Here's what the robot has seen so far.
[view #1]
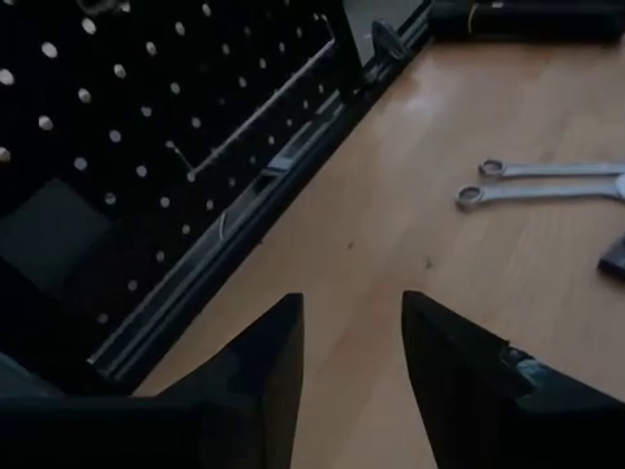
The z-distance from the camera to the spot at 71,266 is 29.0 cm.
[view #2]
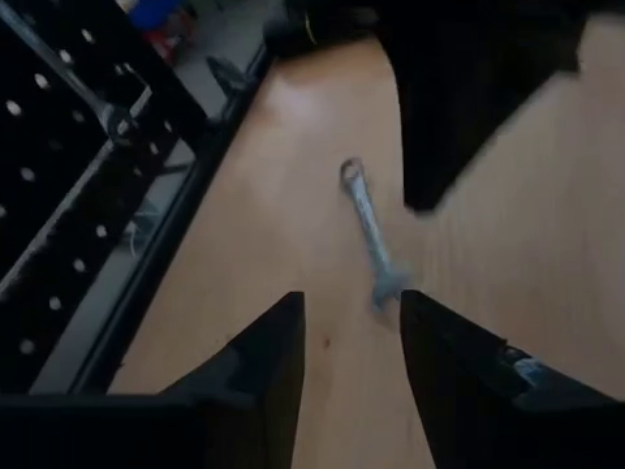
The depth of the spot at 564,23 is 13.1 cm.
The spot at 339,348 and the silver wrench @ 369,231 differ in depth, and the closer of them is the spot at 339,348.
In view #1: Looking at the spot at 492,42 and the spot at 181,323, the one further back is the spot at 492,42.
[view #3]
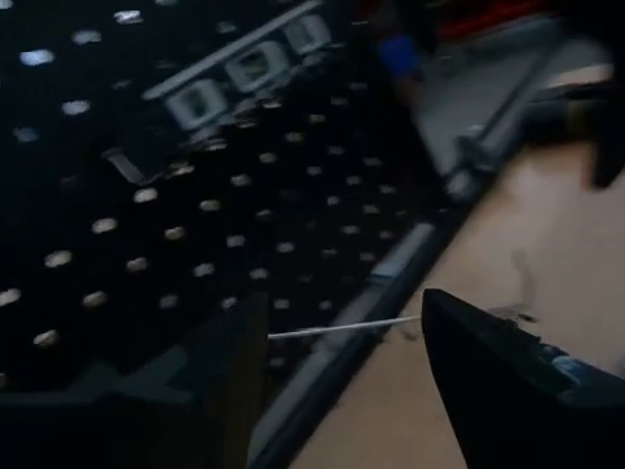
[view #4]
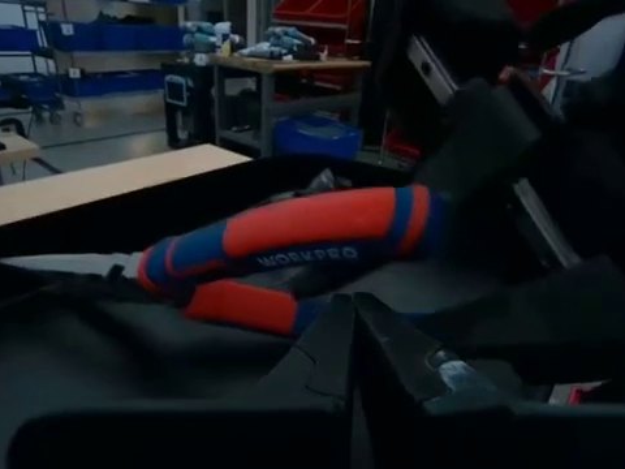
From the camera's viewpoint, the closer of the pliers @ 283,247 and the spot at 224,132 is the pliers @ 283,247.
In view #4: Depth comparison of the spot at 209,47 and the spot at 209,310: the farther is the spot at 209,47.
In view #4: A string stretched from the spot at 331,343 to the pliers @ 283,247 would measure 5.5 cm.
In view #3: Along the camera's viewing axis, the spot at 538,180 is 45.3 cm out.
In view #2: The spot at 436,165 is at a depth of 16.7 cm.
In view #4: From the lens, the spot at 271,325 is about 16.9 cm away.
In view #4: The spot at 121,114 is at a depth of 504.8 cm.
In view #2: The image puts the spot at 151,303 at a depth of 33.8 cm.
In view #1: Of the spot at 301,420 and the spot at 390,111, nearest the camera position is the spot at 301,420.
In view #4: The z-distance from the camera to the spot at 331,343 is 7.4 cm.
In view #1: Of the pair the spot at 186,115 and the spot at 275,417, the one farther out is the spot at 186,115.
